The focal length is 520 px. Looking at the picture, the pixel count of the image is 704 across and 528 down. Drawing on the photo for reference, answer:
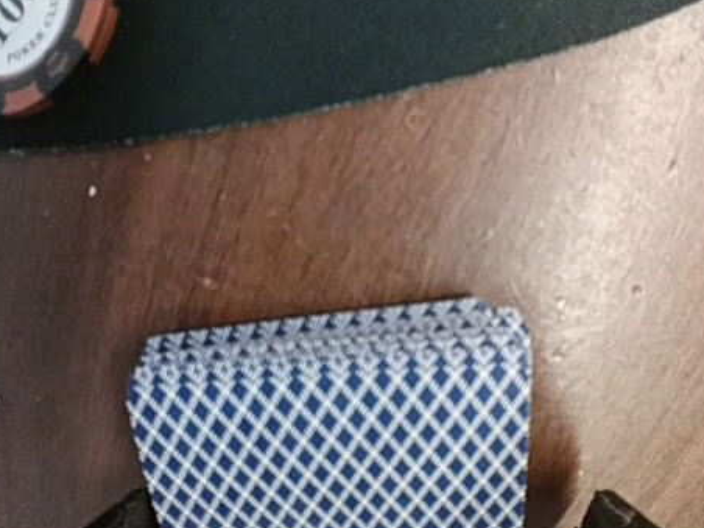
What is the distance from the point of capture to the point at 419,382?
78 mm

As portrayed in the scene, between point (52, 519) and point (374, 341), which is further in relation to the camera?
point (52, 519)

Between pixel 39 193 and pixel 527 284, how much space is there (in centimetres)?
9.3

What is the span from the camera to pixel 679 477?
9.9cm

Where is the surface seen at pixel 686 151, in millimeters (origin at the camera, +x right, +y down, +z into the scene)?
(64, -21, 85)

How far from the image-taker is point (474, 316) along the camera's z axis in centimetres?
8.6

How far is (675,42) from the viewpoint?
81mm

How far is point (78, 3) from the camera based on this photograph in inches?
2.84

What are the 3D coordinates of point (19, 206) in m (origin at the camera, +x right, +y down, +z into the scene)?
(-0.065, -0.011, 0.088)

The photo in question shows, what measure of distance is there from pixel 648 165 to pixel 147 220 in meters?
0.092

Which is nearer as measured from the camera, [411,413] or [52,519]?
[411,413]

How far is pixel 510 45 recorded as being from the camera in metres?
0.080

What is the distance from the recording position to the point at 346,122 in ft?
0.279

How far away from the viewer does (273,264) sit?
3.54 inches

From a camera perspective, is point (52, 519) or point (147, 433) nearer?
point (147, 433)

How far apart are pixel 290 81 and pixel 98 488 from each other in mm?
94

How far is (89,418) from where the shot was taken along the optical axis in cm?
9.7

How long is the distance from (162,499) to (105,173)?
5.9cm

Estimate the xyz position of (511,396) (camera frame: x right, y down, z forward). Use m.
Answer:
(0.025, 0.021, 0.079)

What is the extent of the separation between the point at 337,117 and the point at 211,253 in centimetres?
3.2

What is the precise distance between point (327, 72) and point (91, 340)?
6.7 cm
